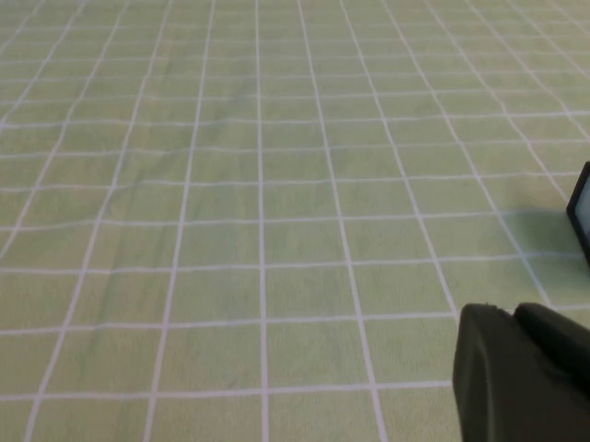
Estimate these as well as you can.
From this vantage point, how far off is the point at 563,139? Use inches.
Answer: 16.5 in.
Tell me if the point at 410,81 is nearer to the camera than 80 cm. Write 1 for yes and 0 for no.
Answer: 1
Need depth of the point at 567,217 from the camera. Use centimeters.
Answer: 34.7 cm.
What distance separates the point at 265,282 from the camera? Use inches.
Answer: 12.0 in.
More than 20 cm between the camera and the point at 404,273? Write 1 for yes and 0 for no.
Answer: 1
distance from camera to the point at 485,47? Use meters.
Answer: 0.558 m.
